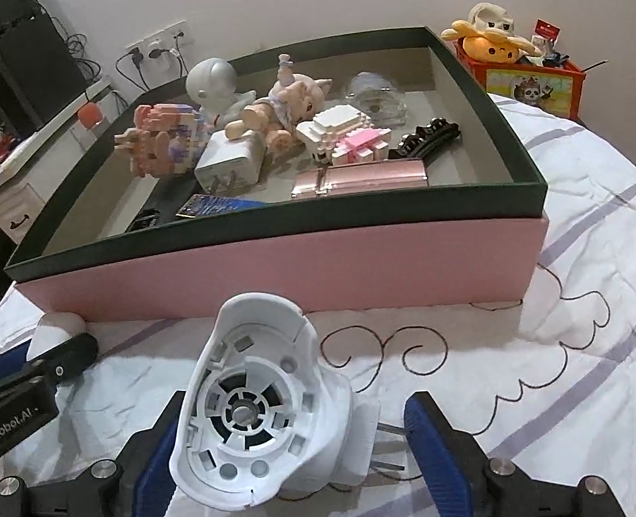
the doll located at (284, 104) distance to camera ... 22.0 centimeters.
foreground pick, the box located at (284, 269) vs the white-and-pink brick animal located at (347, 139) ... The box.
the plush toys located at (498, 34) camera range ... 62.0 centimeters.
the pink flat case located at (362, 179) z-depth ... 13.2 centimeters.
